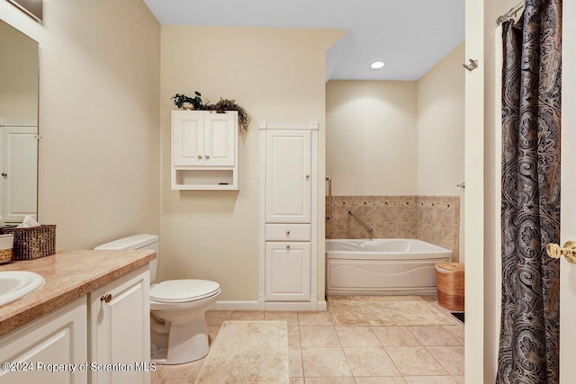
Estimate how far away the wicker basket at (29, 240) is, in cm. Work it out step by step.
Edge pixels: (2, 233), (55, 228)
Actual span ~ 21.9 cm
Span in the image = sqrt((55 - 2)**2 + (233 - 228)**2) = 53 px
Focal length ~ 300 px
Distance = focal length * actual span / span in the image = 300 * 21.9 / 53 = 124.0 cm
